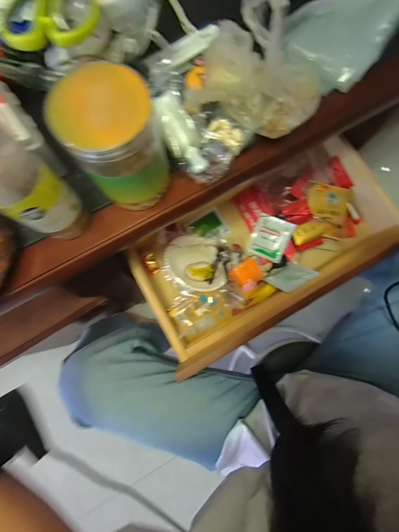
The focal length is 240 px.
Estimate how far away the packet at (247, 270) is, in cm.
49.5
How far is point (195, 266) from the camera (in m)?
0.449
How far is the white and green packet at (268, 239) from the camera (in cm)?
50.9
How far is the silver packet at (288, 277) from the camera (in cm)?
47.2
